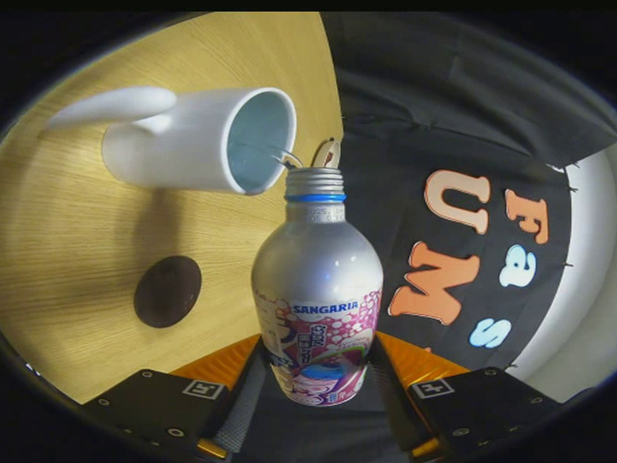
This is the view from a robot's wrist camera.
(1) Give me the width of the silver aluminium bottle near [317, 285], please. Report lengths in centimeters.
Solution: 6.2
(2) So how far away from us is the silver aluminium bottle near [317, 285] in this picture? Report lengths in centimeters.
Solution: 9.8
